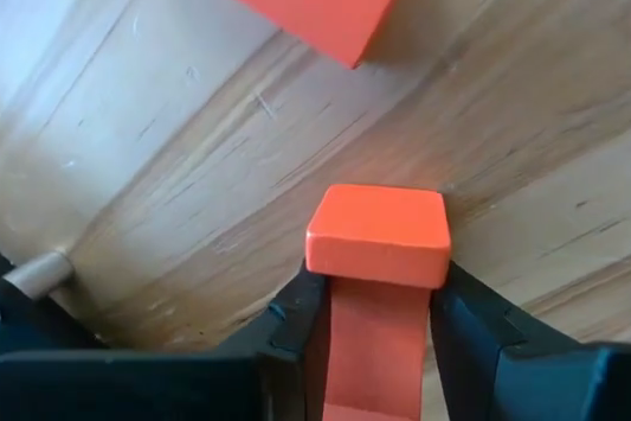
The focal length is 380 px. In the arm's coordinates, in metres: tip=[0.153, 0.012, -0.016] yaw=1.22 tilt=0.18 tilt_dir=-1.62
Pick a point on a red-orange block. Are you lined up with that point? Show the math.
Red-orange block: at (378, 238)
Where the gripper would land: (380, 278)
Gap right in the image ≈ 0.001 m
Gap up in the image ≈ 0.024 m
Image right, in the arm's axes = (cos(yaw), sin(yaw)) = (cos(1.22), sin(1.22)) = (0.344, 0.939)
Image up, in the arm's axes = (-sin(yaw), cos(yaw)) = (-0.939, 0.344)
Move = gap right * image right + gap up * image up = 0.001 * (0.344, 0.939) + 0.024 * (-0.939, 0.344) = (-0.022, 0.009) m
Goal = tip + move = (0.153, 0.012) + (-0.022, 0.009) = (0.131, 0.021) m
Length of the move = sqrt((-0.022)^2 + 0.009^2) = 0.024 m
Lined up (within 0.02 m)? 0.024 >= 0.02, so no
